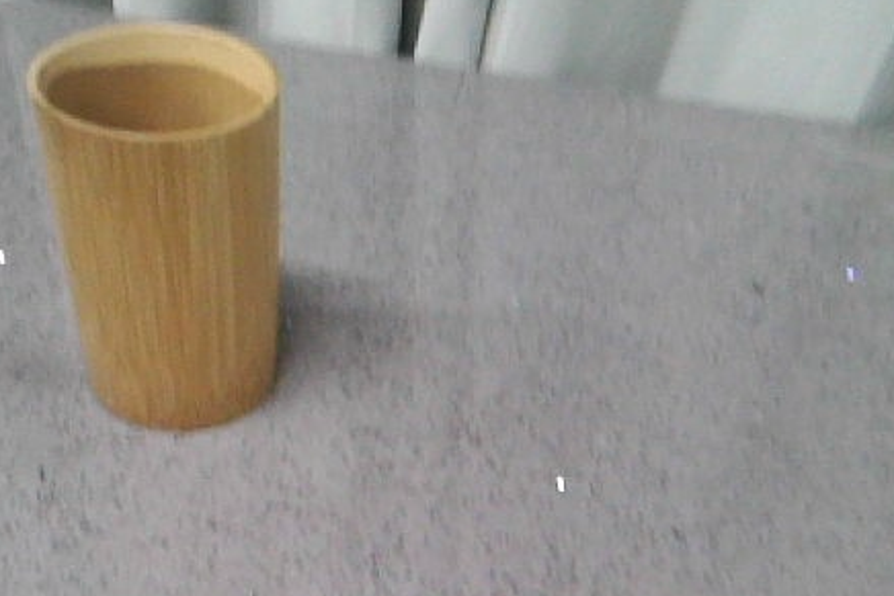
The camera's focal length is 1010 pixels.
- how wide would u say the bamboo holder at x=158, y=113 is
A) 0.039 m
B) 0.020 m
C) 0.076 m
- C
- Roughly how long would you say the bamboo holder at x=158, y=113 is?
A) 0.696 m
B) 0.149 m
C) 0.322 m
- B
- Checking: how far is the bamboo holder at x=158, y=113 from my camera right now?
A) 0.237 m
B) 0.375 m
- B
